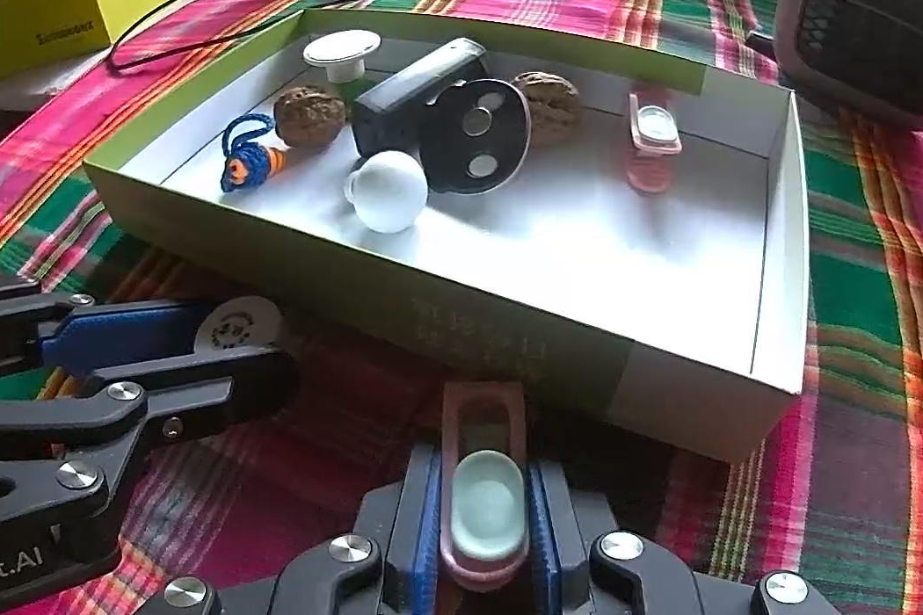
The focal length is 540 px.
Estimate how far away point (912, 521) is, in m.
0.105
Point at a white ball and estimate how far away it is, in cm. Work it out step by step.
Position in the image: (385, 192)
Edges: (369, 158), (411, 225)
Size in pixels = √((411 − 369)² + (225 − 158)²) = 79 px
True size ≈ 2.5 cm
Depth = focal length × true size / size in pixels = 540 × 2.5 / 79 = 17.1 cm
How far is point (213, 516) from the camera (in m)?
0.119
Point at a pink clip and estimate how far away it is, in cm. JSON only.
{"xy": [483, 538], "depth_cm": 9.5}
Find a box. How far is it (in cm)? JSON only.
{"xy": [658, 315], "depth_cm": 15.1}
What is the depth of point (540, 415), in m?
0.135
